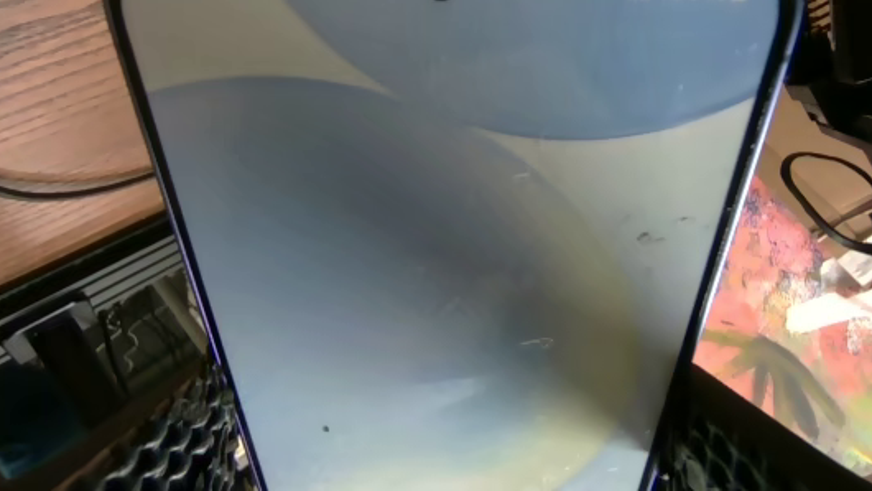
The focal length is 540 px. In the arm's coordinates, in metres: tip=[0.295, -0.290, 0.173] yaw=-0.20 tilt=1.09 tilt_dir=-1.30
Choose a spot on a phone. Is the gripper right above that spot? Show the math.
Phone: pixel (453, 106)
Spot straight below the gripper: (455, 385)
Offset right in the picture ≈ 0.024 m
Offset up in the picture ≈ 0.036 m
Picture right, in the arm's axes = (cos(yaw), sin(yaw)) = (cos(-0.20), sin(-0.20)) = (0.980, -0.199)
Picture up, in the arm's axes = (-sin(yaw), cos(yaw)) = (0.199, 0.980)
Move = offset right × picture right + offset up × picture up = 0.024 × (0.980, -0.199) + 0.036 × (0.199, 0.980) = (0.031, 0.031) m
New position = tip + move = (0.295, -0.290) + (0.031, 0.031) = (0.326, -0.259) m
Length of the move = √(0.031² + 0.031²) = 0.044 m
Lined up (within 0.02 m)? 0.044 ≥ 0.02, so no
